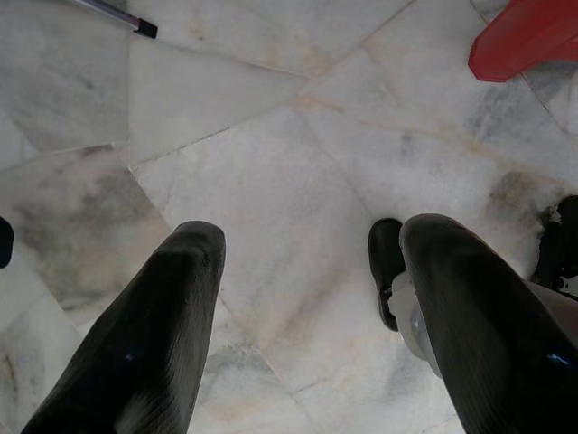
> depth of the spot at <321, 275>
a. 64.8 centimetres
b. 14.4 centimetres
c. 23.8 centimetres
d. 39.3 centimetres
a
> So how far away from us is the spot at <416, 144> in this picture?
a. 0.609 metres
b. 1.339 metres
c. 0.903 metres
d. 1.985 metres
a
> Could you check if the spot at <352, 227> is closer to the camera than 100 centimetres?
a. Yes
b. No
a
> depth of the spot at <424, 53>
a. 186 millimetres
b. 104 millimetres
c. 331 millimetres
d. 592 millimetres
d
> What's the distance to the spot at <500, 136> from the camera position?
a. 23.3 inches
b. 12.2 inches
a
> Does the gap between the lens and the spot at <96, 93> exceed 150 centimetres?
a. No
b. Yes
a
